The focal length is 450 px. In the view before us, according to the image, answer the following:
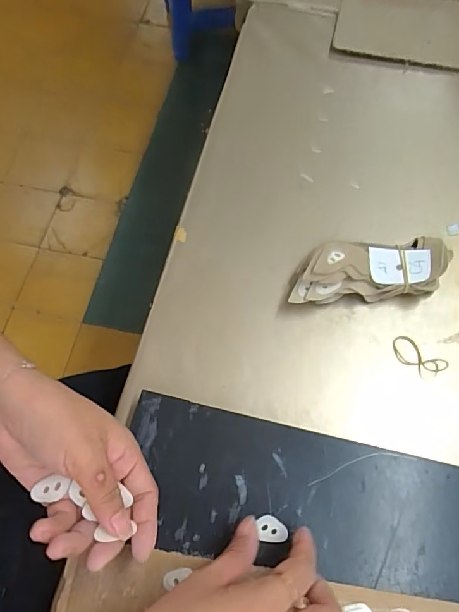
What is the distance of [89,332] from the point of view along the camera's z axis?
1197 mm

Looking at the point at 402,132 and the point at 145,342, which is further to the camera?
the point at 402,132

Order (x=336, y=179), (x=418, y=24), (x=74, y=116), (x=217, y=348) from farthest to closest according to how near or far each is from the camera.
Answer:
(x=74, y=116) > (x=418, y=24) > (x=336, y=179) > (x=217, y=348)

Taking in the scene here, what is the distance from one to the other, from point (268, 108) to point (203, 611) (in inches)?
19.35

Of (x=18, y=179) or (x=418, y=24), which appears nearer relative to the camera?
(x=418, y=24)

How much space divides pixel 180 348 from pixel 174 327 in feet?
0.077

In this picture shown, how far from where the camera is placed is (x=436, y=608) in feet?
0.942

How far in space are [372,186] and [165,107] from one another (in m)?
1.379

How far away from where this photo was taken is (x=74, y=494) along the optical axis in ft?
0.915

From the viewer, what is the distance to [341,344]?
0.399 meters

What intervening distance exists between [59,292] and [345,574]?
1118 millimetres

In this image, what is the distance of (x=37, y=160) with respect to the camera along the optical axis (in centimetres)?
143.1

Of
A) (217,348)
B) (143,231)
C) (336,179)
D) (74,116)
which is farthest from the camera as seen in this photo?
(74,116)

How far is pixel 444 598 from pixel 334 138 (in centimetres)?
44.3

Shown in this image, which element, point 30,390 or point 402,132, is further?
point 402,132

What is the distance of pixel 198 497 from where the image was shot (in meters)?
0.325

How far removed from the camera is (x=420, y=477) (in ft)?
1.073

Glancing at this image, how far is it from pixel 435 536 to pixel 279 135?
41.7 cm

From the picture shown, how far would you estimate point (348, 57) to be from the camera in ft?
1.859

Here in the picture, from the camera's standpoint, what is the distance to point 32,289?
49.38 inches

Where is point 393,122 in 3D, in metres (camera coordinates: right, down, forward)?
(0.182, -0.201, 0.516)

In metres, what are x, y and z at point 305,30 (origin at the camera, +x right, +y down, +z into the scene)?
(0.094, -0.340, 0.589)

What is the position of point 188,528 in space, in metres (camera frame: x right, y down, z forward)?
(-0.030, 0.163, 0.314)
